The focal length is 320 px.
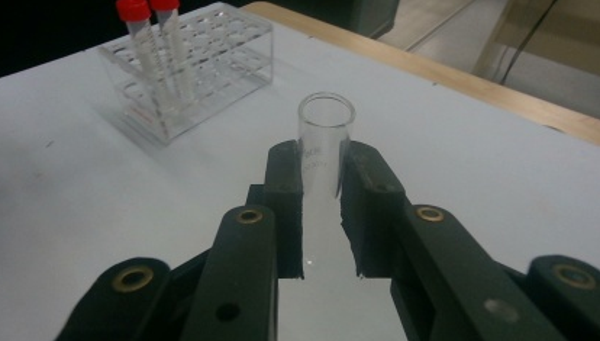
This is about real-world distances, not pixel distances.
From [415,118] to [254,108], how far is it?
0.18 metres

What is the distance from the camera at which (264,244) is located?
0.06 metres

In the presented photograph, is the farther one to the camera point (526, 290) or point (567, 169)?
point (567, 169)

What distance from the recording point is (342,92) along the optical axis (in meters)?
0.39

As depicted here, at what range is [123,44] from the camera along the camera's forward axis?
30.0 centimetres

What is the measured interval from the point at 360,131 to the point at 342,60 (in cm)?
15.3

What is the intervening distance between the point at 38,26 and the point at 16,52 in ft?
0.18

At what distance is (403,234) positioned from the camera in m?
0.07

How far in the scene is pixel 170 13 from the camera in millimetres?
248

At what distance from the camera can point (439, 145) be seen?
33.0 centimetres

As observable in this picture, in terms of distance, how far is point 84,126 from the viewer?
0.32 meters

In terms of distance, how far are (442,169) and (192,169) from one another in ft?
0.79

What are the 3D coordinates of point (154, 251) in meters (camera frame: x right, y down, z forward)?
(-0.108, 0.060, 0.233)

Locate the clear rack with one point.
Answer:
(190, 68)

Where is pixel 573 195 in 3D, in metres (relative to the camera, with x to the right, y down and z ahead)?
(0.256, 0.023, 0.294)

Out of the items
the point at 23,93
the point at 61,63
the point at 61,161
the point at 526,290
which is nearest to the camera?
the point at 526,290

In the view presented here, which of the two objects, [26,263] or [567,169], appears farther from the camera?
[567,169]

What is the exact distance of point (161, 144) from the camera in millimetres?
309
